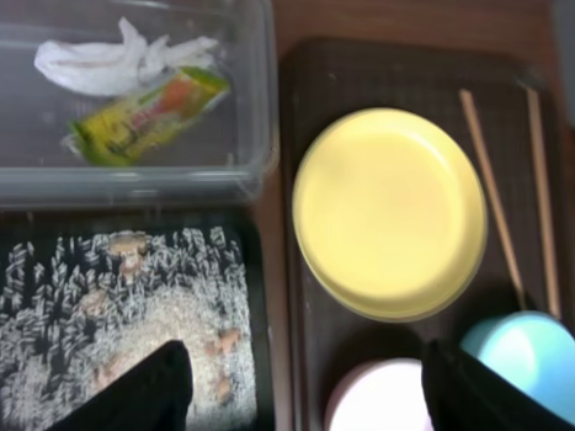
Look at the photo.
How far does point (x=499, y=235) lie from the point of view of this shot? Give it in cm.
Estimated at 39.5 cm.
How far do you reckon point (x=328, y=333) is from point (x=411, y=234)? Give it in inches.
The distance is about 4.7 in.
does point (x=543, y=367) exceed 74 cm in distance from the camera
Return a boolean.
false
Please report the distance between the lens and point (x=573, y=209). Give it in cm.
Point (x=573, y=209) sits about 42.0 cm away.
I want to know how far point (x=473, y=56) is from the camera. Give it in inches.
It's roughly 15.9 in from the lens.
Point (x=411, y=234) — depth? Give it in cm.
Around 37.2 cm.
